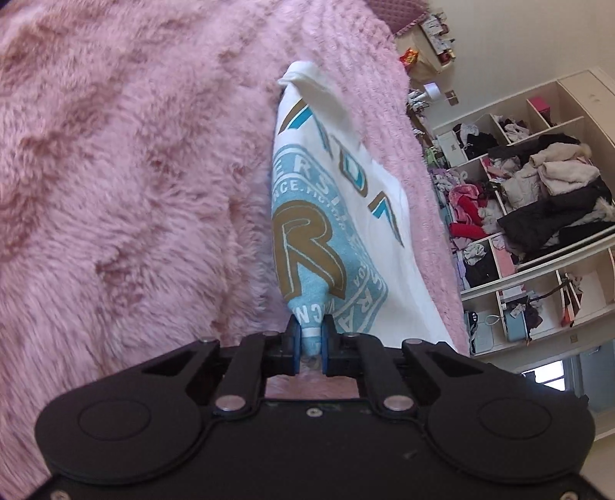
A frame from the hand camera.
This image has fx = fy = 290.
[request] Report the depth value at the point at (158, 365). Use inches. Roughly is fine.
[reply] 3 in or so.
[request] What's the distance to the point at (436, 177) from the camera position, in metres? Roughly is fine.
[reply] It's roughly 2.25 m from the lens.
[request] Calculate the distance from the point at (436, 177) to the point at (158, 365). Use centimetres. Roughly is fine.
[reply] Looks like 253 cm.
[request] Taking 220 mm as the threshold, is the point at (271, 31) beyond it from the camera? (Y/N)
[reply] Y
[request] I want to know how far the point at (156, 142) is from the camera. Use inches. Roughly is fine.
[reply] Somewhere near 5 in.
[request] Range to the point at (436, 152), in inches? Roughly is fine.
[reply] It's 95 in away.
